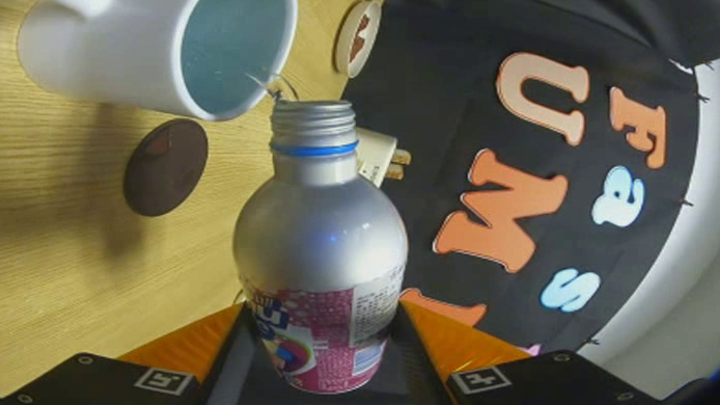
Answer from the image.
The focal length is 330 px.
How wide is the silver bottle at (319, 236), so I know how far to open the claw? Give it in millimetres. Return JSON.
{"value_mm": 63}
which one is more distant the silver bottle at (319, 236) or the dark round coaster at (165, 166)
Return JSON.
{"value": "dark round coaster"}
How far back from the lens is the white mug at (161, 41)? Give it in millimetres. Return JSON.
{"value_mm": 87}
